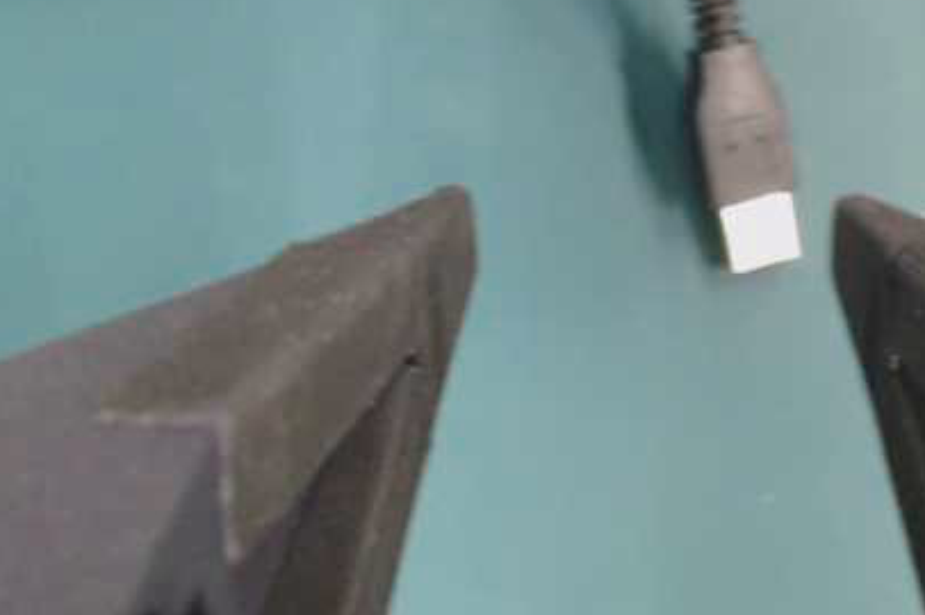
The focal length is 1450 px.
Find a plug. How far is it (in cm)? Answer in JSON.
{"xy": [746, 149], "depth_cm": 24.5}
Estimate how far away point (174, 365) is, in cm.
10.5
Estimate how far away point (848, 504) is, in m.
0.262
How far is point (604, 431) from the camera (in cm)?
25.6
